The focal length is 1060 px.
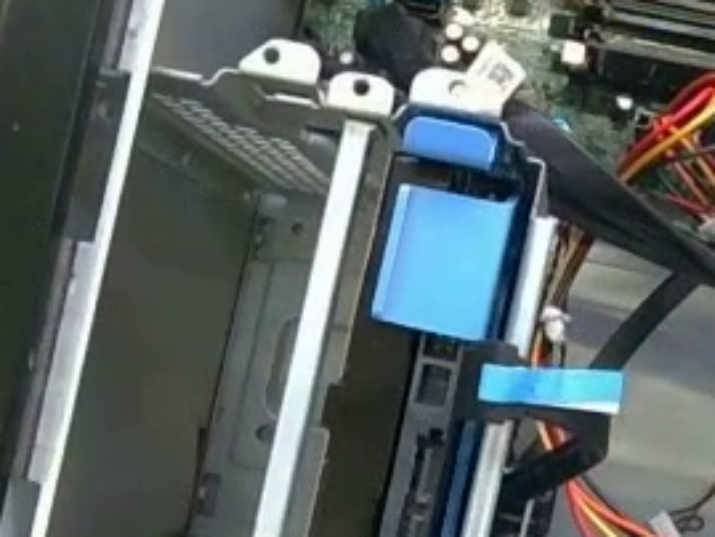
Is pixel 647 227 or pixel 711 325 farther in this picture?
pixel 711 325

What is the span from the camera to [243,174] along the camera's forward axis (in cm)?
32.8

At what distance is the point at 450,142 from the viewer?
19.5cm

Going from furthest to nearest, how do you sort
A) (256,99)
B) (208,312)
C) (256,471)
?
(256,471)
(208,312)
(256,99)

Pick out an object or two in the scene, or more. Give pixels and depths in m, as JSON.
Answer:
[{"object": "disk", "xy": [400, 501], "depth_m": 0.199}]

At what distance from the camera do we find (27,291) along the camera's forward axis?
0.19m

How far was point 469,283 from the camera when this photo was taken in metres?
0.20

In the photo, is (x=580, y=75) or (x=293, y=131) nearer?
(x=293, y=131)

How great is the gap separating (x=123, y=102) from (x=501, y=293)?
0.08 metres

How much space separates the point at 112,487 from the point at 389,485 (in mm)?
99

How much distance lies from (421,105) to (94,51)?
0.06 m

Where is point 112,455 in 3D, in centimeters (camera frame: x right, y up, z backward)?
(-6.1, -4.7, -26.9)

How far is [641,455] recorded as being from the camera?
0.34 m

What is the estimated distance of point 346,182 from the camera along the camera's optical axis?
0.20 metres

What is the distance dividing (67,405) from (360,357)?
0.178 feet

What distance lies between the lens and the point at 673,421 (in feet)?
1.10

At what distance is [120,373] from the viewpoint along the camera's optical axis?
0.883ft

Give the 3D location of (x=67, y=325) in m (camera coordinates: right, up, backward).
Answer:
(-0.052, -0.011, -0.199)
